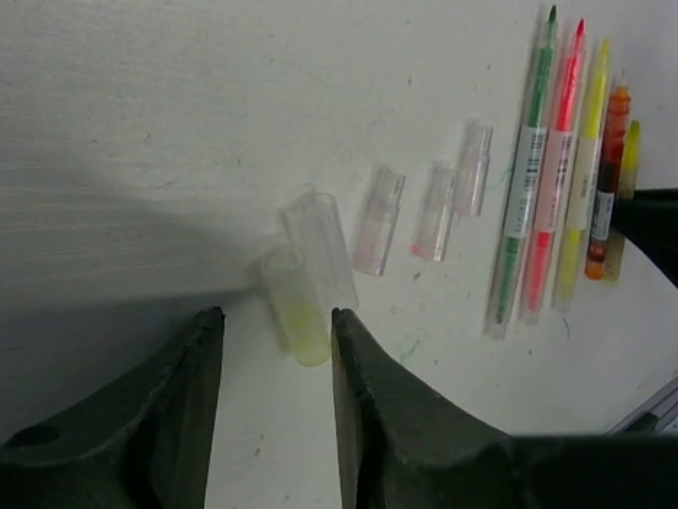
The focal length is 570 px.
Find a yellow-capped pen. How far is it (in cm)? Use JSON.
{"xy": [594, 97], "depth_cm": 26.0}
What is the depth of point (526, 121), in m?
0.228
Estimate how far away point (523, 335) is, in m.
0.299
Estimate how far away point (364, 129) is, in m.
0.168
